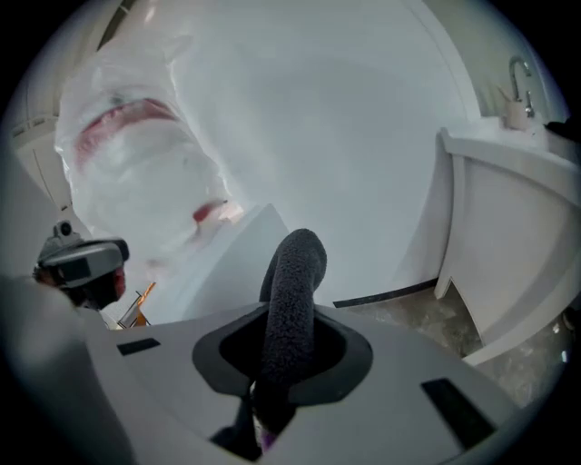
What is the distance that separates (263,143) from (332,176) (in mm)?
241

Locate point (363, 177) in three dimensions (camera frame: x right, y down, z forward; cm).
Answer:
(22.6, -17.3, 37.5)

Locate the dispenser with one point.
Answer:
(241, 244)

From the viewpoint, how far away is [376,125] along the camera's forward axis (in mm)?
283

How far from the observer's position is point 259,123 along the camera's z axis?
34.7 centimetres

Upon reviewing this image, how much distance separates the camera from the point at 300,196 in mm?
459

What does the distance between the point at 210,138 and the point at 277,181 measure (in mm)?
304

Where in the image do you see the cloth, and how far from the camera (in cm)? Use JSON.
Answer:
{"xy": [292, 277], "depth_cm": 8.4}

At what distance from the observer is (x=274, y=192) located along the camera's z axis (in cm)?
47.3

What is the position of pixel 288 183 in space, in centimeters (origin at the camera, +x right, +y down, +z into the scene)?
(-0.5, -16.8, 44.4)

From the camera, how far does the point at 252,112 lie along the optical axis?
32.9 centimetres

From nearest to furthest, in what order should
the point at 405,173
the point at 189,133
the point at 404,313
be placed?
1. the point at 405,173
2. the point at 189,133
3. the point at 404,313

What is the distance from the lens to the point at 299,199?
46.6cm

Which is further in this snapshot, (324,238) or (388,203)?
(324,238)

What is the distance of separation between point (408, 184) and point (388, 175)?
0.269 feet

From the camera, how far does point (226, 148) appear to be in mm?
413

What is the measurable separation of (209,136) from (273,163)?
0.273 m

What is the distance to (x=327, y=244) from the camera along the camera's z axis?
54.6 cm

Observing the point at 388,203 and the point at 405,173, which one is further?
the point at 388,203
